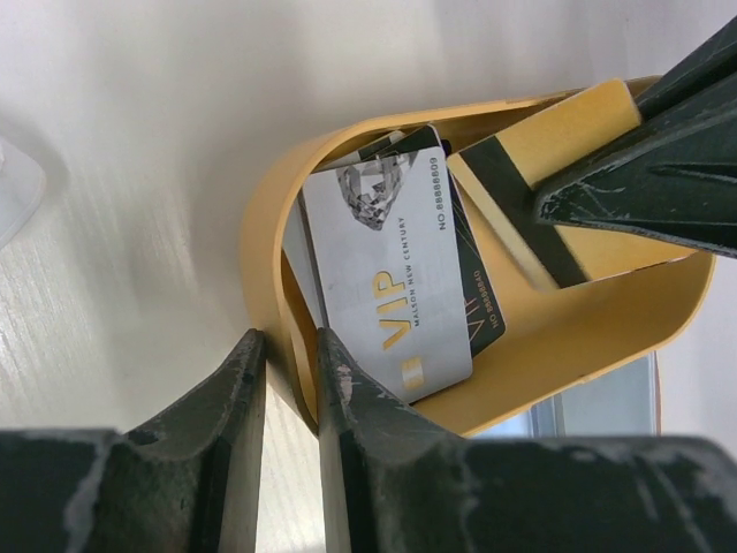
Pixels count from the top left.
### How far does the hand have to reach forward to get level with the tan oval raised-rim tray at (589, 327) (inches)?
1.3 in

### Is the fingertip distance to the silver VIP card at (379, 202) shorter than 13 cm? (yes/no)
yes

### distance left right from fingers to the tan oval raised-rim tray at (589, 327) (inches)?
right 4.8 in

